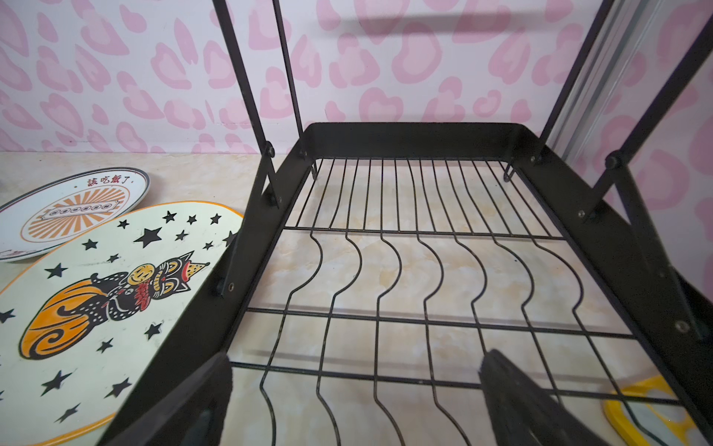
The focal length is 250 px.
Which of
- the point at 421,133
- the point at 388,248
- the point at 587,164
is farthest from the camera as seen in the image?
the point at 587,164

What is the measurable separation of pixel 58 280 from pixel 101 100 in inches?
14.97

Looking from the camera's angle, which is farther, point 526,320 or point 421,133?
point 421,133

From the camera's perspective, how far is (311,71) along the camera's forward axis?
1.287 feet

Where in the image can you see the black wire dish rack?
(424, 270)

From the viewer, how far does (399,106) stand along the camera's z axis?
1.344 feet

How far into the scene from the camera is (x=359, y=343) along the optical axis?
190 mm

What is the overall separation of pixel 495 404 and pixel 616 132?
0.426 metres

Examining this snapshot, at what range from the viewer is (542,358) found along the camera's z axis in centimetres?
17.3

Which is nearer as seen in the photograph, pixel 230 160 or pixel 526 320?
pixel 526 320

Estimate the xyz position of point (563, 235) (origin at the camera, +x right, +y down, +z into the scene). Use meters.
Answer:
(0.196, 0.009, 0.233)

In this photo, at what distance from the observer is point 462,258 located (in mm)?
244

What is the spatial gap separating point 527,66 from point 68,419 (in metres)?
0.583

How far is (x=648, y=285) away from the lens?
0.535ft

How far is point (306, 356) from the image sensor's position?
18.5 centimetres

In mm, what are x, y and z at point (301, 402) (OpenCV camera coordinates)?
(-35, 110, 165)

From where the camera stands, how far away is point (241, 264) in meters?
0.174

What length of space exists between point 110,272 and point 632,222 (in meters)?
0.447
